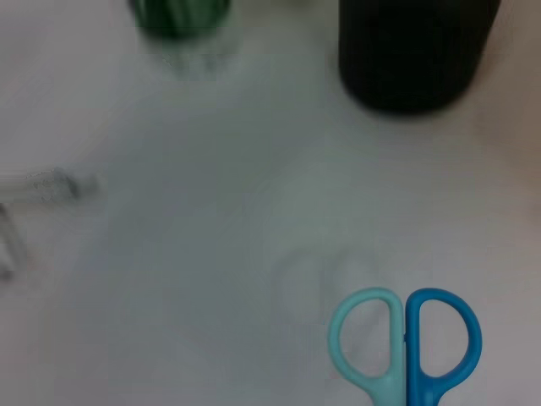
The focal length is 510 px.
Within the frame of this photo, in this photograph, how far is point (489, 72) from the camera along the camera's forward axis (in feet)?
0.981

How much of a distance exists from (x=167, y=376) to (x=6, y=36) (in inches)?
10.20

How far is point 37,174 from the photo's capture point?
0.984 feet

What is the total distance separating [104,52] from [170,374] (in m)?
0.209

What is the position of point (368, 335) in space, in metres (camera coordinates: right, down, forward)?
(0.044, 0.062, 0.244)

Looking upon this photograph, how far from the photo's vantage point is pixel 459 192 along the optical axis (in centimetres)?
27.0

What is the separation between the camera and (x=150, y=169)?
11.64 inches

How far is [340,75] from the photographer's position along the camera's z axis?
0.307m

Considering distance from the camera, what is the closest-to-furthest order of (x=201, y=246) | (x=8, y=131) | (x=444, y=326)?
(x=444, y=326) → (x=201, y=246) → (x=8, y=131)

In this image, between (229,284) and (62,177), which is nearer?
(229,284)

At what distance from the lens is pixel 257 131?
0.299 metres

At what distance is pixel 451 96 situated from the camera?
0.934ft

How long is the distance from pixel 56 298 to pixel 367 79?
20.0 centimetres

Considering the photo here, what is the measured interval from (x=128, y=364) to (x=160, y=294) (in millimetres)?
36

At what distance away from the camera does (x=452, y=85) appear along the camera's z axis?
0.908 ft

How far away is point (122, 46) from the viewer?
33.1 centimetres

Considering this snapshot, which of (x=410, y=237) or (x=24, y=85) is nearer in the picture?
(x=410, y=237)

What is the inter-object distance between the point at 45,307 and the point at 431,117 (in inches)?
9.14

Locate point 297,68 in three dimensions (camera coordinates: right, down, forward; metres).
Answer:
(0.013, -0.083, 0.314)

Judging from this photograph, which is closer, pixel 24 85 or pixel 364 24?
pixel 364 24

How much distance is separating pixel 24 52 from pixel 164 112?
114mm

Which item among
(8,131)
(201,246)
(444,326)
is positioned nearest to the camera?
(444,326)

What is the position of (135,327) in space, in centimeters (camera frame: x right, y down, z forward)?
(-7.0, 6.2, 25.7)
